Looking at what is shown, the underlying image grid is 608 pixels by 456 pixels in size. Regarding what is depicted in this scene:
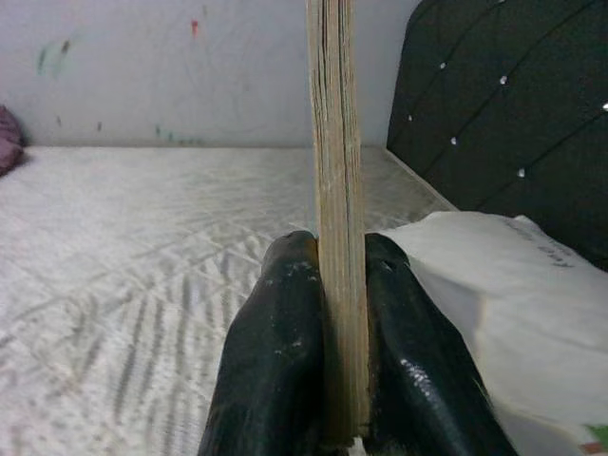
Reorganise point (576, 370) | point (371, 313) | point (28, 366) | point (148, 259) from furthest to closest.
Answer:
point (148, 259) → point (28, 366) → point (576, 370) → point (371, 313)

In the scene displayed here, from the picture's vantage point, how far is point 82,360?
542 millimetres

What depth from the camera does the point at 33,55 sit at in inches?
44.65

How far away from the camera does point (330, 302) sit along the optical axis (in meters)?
0.070

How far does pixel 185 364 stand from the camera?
0.549m

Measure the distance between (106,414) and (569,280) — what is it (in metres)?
0.623

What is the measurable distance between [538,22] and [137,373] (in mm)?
978

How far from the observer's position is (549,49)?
2.500 ft

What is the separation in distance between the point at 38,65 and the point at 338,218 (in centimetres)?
142.6

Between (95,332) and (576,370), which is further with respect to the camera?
(95,332)

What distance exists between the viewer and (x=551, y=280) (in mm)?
516

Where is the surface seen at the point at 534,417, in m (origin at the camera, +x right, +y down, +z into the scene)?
(0.240, 0.201, 0.404)

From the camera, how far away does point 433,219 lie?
2.376ft

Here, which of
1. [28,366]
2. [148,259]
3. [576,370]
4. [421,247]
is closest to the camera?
[576,370]

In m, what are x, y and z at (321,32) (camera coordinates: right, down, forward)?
(0.003, -0.042, 0.084)

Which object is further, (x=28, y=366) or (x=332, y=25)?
(x=28, y=366)

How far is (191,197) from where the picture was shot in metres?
1.001

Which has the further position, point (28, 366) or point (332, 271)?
point (28, 366)

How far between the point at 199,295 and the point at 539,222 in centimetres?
69.8

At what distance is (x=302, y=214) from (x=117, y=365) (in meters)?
0.542

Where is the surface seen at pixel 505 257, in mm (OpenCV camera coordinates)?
(295, 46, 569)

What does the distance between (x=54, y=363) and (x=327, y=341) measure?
0.610 metres

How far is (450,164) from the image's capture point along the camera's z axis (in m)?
1.074
